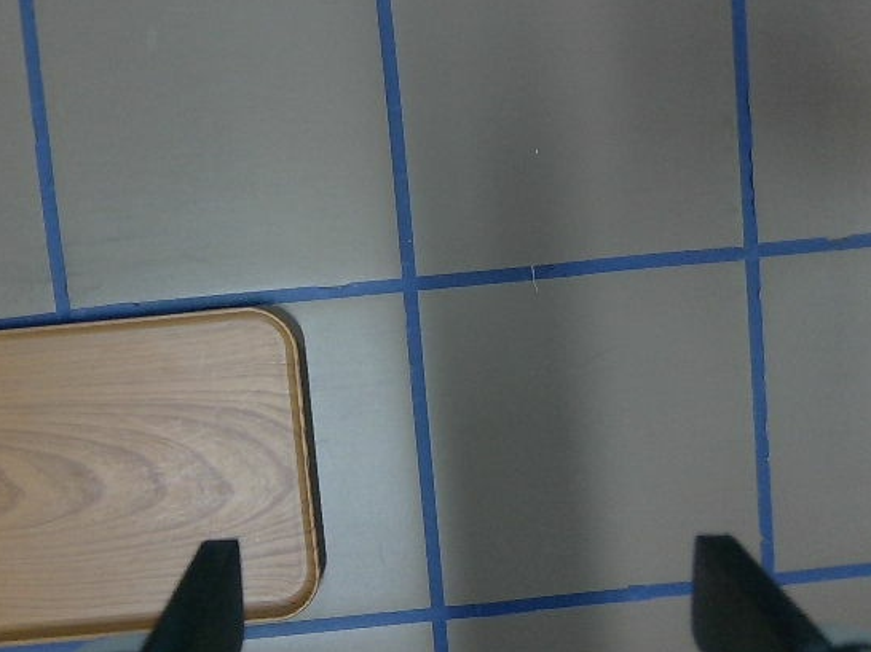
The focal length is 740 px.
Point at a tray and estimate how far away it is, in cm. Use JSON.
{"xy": [69, 458], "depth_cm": 52.0}
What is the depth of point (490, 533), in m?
0.53
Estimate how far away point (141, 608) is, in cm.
52.7
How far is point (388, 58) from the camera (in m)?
0.51
